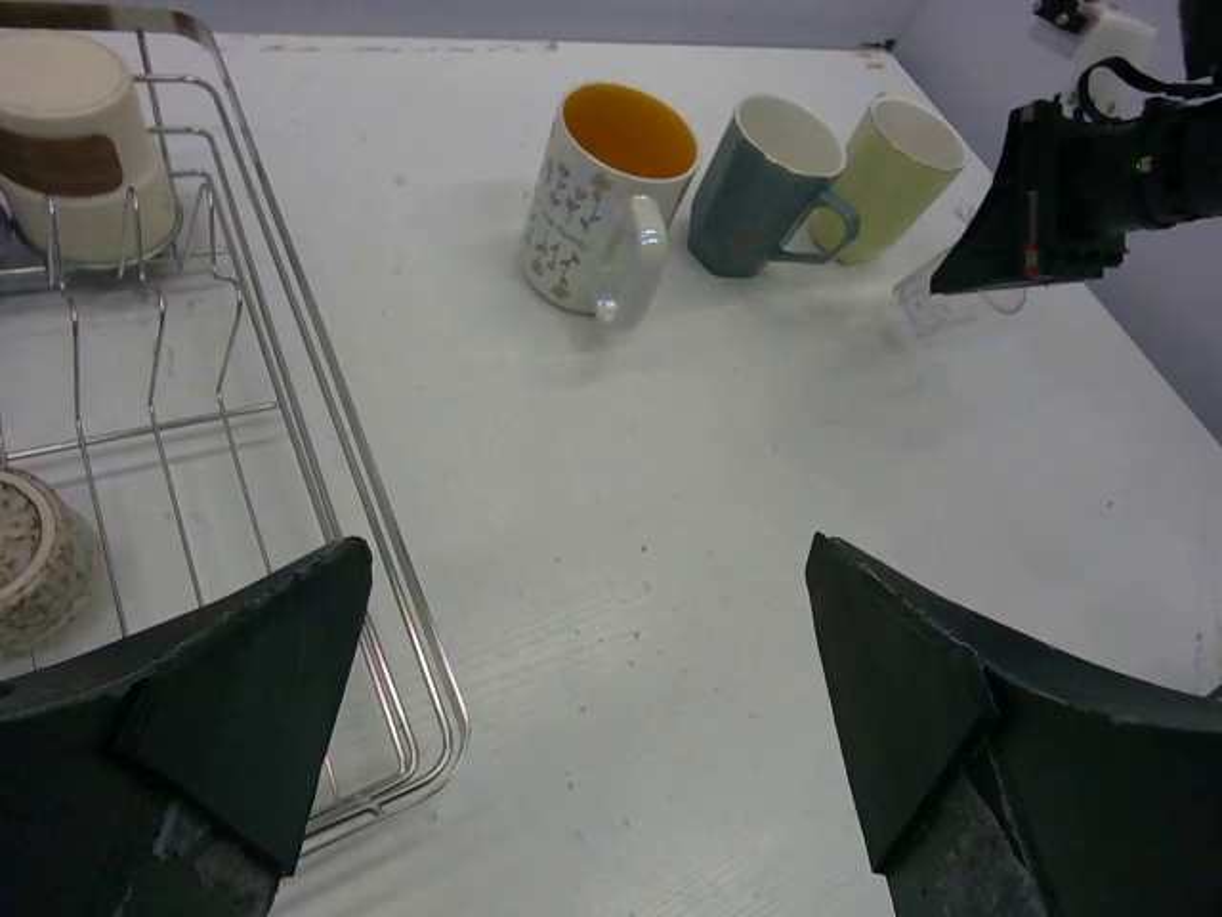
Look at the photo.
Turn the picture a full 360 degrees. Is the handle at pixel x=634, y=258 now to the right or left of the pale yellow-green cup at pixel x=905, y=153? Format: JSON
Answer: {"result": "left"}
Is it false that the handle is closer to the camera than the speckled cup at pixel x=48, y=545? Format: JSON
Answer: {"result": "yes"}
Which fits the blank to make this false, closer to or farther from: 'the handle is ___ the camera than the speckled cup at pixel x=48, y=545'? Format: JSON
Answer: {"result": "closer to"}
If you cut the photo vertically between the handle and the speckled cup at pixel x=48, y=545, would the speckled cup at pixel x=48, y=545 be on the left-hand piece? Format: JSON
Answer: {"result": "yes"}
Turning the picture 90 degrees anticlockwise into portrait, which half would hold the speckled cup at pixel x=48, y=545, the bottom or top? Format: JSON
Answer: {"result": "bottom"}
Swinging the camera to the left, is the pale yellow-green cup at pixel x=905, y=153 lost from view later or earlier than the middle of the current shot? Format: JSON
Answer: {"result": "earlier"}
